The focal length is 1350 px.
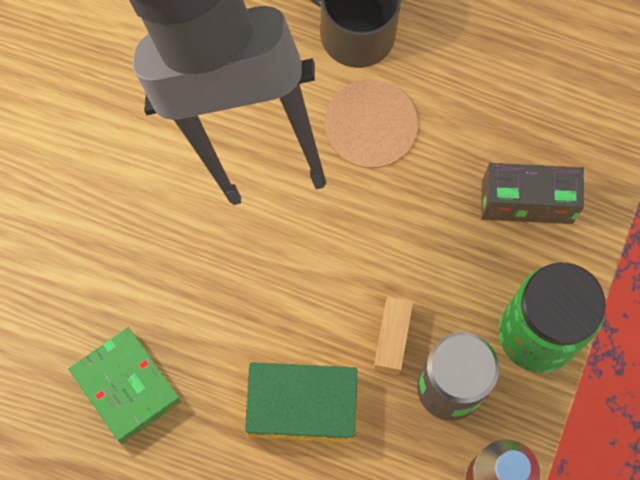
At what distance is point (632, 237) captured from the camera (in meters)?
2.123

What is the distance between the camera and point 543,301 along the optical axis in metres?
1.229

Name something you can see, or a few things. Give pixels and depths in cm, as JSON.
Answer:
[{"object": "box", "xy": [124, 385], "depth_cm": 131.7}, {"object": "coaster", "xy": [371, 123], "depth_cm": 142.2}]

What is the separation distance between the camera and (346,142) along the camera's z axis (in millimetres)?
1416

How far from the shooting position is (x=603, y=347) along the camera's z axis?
2075mm

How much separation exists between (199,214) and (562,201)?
0.369m

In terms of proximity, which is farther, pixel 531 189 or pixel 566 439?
pixel 566 439

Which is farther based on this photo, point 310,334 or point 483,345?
point 310,334

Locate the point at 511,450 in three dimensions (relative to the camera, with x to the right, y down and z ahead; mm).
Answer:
(174, 191, 1228)

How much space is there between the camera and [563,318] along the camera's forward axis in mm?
1225

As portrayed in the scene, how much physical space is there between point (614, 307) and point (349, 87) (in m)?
0.829

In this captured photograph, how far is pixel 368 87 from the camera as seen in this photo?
4.700 ft

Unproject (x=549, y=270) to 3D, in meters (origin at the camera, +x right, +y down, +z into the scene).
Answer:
(0.210, 0.028, 1.237)

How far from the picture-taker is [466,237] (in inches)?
54.85

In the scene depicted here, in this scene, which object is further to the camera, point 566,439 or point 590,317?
point 566,439

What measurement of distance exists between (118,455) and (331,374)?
225 millimetres

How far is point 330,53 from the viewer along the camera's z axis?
56.61 inches

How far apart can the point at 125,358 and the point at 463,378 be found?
33.5cm
